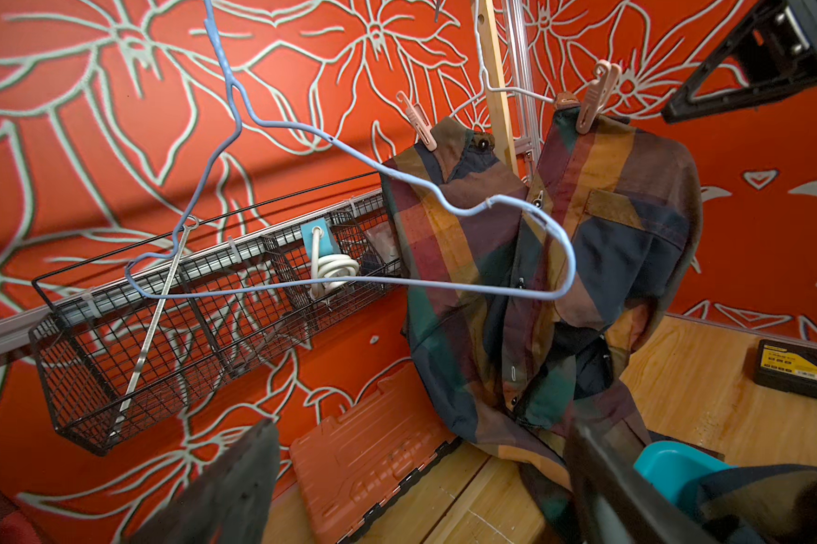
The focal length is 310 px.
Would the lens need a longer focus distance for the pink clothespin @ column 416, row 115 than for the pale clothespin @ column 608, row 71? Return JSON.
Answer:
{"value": "yes"}
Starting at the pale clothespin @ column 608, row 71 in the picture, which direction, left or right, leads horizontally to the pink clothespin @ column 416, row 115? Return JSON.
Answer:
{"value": "left"}
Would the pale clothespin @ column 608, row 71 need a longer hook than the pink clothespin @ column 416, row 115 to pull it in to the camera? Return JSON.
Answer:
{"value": "no"}
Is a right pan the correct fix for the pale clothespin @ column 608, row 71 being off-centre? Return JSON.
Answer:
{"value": "yes"}
